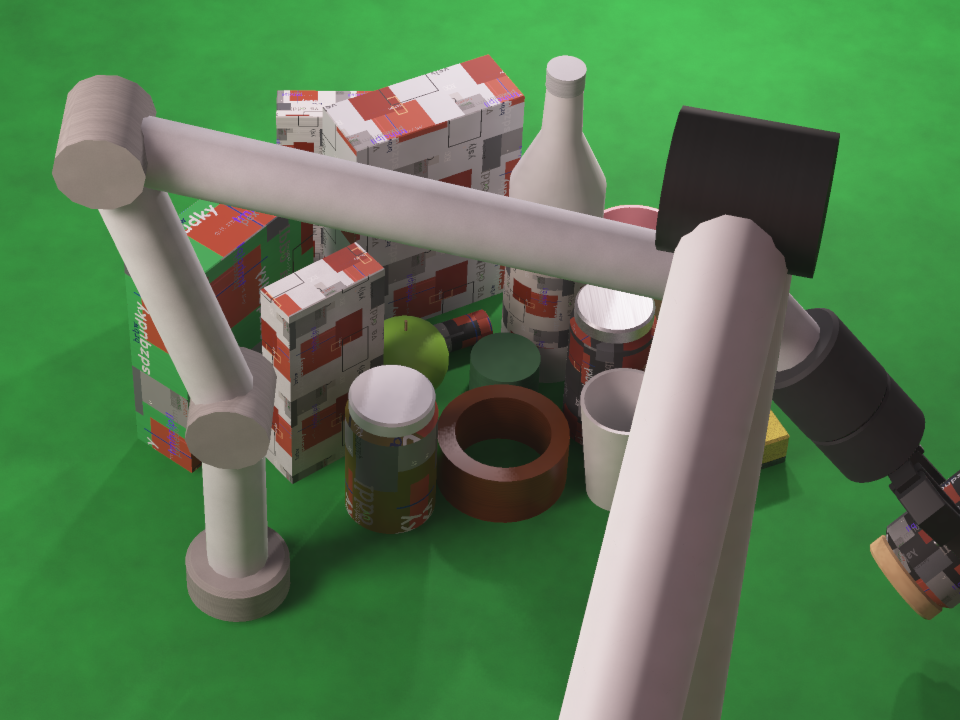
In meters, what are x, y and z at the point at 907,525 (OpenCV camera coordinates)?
(0.314, 0.121, 1.999)

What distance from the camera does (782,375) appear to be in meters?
1.895

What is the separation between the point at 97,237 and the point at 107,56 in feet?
0.809

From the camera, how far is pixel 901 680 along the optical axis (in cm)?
203.5

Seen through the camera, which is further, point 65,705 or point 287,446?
point 287,446

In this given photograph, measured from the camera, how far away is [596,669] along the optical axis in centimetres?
133.0

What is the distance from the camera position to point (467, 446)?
2.185m

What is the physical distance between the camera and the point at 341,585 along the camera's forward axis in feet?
6.825

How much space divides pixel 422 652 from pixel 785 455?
0.351 m

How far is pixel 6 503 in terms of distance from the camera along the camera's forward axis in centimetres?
212.7

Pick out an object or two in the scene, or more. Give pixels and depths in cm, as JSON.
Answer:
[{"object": "jar", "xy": [391, 449], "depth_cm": 204.3}, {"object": "box", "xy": [320, 354], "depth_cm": 207.2}]

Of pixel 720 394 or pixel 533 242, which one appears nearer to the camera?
pixel 720 394

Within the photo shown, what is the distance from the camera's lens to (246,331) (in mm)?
2119

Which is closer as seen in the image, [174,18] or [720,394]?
[720,394]

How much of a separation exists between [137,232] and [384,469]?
0.352 metres

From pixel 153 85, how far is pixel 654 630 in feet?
4.205

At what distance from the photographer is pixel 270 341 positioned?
81.33 inches

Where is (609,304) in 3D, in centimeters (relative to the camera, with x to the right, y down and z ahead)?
(10.0, -4.3, 211.1)
